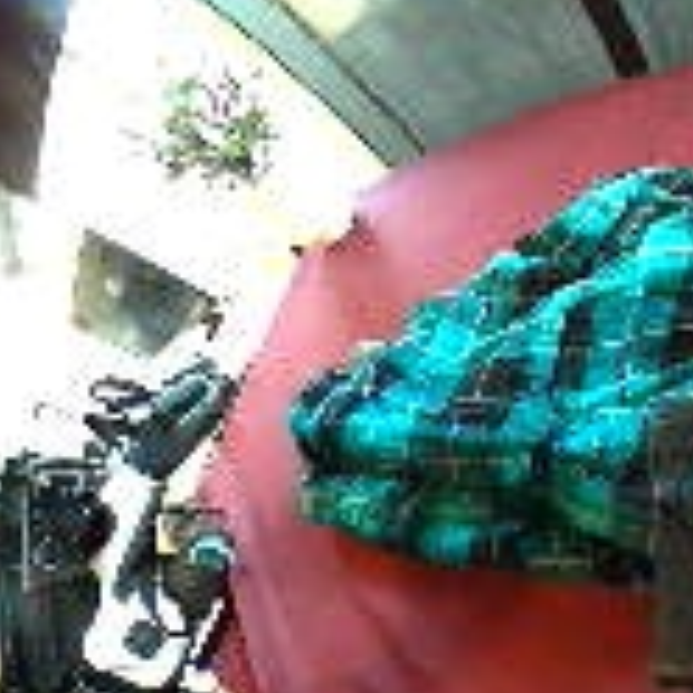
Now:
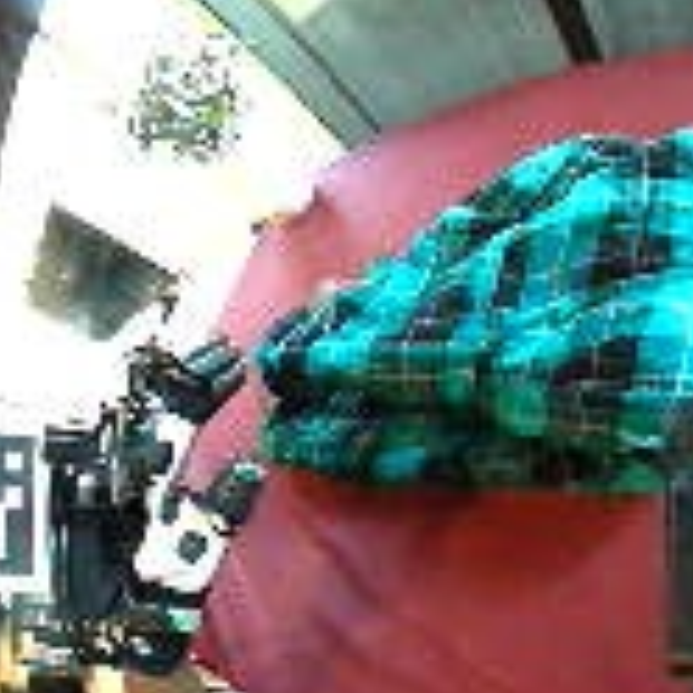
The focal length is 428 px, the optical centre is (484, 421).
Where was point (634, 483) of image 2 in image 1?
out of view
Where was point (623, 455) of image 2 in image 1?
hidden
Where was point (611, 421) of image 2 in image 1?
hidden
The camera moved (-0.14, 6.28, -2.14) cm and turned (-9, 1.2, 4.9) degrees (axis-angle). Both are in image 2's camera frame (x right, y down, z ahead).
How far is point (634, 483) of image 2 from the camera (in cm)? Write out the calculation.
Match in image 1: out of view, so can't triangulate
Depth by eye ~ 25.1 cm
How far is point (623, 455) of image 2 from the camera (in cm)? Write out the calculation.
Match in image 1: hidden, so can't triangulate
Depth by eye ~ 25.2 cm
